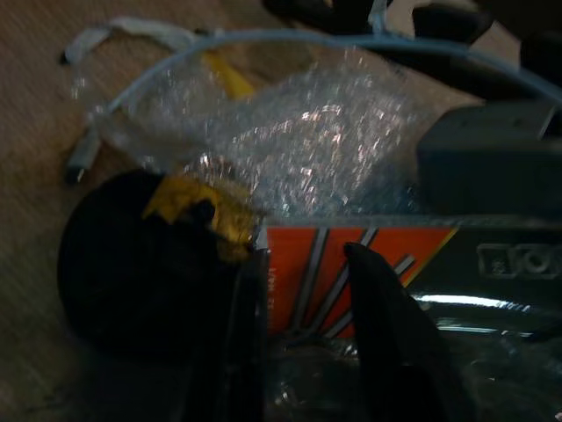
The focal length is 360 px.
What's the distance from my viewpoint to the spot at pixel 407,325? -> around 2.9 inches
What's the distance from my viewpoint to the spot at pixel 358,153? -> around 4.9 inches
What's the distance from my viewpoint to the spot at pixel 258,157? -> around 4.7 inches
